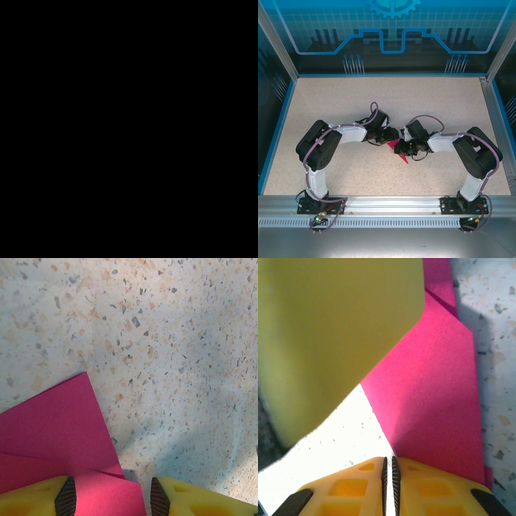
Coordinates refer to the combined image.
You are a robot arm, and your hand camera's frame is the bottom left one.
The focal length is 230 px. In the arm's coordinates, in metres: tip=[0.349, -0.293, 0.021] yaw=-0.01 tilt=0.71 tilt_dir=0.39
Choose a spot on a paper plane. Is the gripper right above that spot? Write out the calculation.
Paper plane: at (37, 431)
Going straight down, the gripper lands at: (100, 478)
Error right in the picture ≈ -0.025 m
Error up in the picture ≈ 0.027 m
Picture right, in the arm's axes = (cos(yaw), sin(yaw)) = (cos(-0.01), sin(-0.01)) = (1.000, -0.010)
Picture up, in the arm's axes = (-sin(yaw), cos(yaw)) = (0.010, 1.000)
Move = error right * picture right + error up * picture up = -0.025 * (1.000, -0.010) + 0.027 * (0.010, 1.000) = (-0.025, 0.027) m
New position = tip + move = (0.349, -0.293) + (-0.025, 0.027) = (0.324, -0.266) m
Distance to move = sqrt((-0.025)^2 + 0.027^2) = 0.037 m
Lined up (within 0.02 m)? 0.037 >= 0.02, so no
